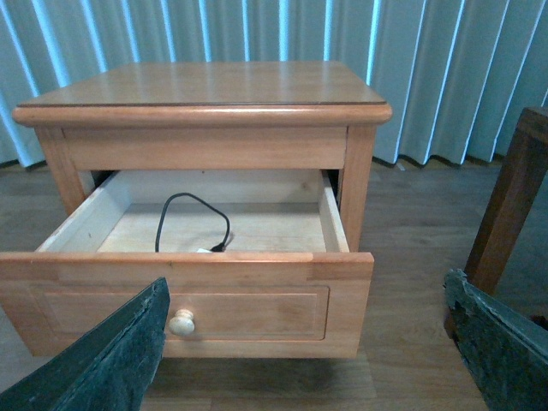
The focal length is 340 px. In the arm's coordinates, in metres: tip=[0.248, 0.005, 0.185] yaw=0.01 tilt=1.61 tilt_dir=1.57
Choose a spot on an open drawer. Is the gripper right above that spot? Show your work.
Open drawer: at (258, 300)
Where the gripper would land: below the image
Error right in the image ≈ -0.028 m
Error up in the image ≈ 0.176 m
Image right, in the arm's axes = (cos(yaw), sin(yaw)) = (cos(0.01), sin(0.01)) = (1.000, 0.010)
Image up, in the arm's axes = (-sin(yaw), cos(yaw)) = (-0.010, 1.000)
Move = error right * image right + error up * image up = -0.028 * (1.000, 0.010) + 0.176 * (-0.010, 1.000) = (-0.030, 0.176) m
Target = tip + move = (0.248, 0.005) + (-0.030, 0.176) = (0.218, 0.181) m
Length of the move = sqrt((-0.030)^2 + 0.176^2) = 0.179 m
Lined up (within 0.02 m)? 0.179 >= 0.02, so no
